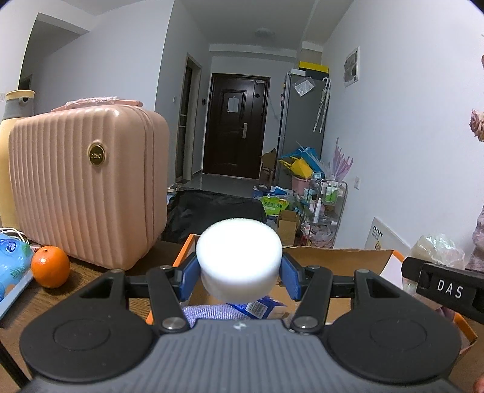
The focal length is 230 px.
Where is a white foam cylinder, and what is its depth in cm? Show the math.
Position in the image: (239, 253)
Edges: (198, 261), (280, 261)
Span in the image = 280 − 198 = 82 px
Actual span ≈ 5.1 cm
Distance = focal length × actual span / span in the image = 230 × 5.1 / 82 = 14.3 cm
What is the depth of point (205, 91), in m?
4.044
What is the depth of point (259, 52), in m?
3.658
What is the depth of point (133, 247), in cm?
28.0
